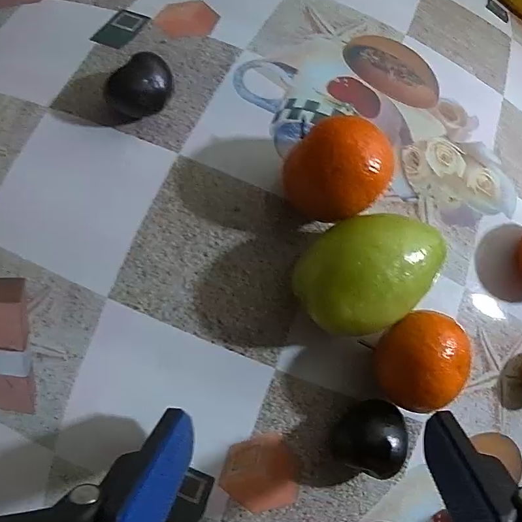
Would a gripper starting at the right edge of the image have more or less risk of hitting the green mango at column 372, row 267 than one at the left edge?
more

Of right or left, which half of the picture lacks the green mango?
left

